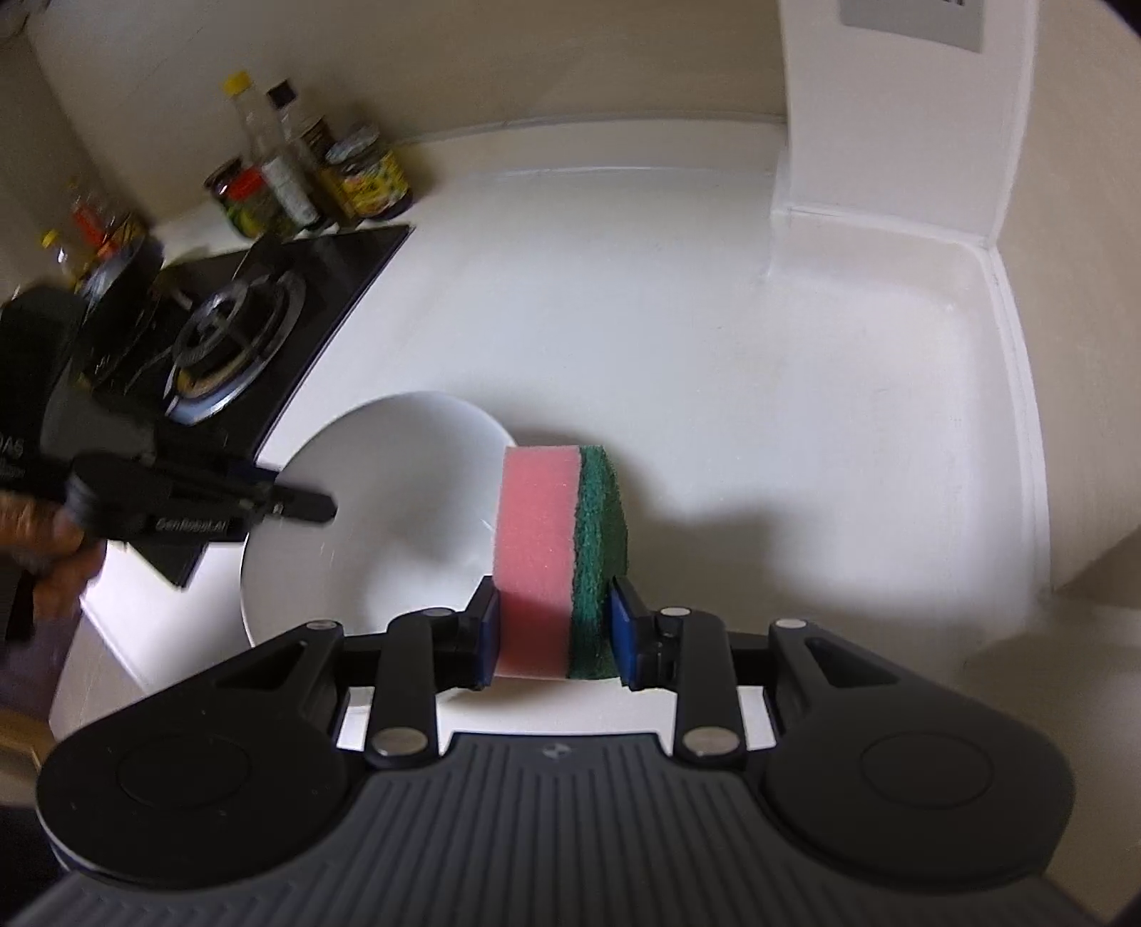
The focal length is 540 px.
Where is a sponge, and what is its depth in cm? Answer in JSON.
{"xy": [560, 535], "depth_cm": 13.5}
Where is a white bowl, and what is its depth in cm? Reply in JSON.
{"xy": [410, 468], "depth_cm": 26.6}
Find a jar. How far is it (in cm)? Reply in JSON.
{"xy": [370, 175], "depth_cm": 47.7}
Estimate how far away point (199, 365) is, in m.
0.423
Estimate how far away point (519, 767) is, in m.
0.054
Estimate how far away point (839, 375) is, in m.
0.288
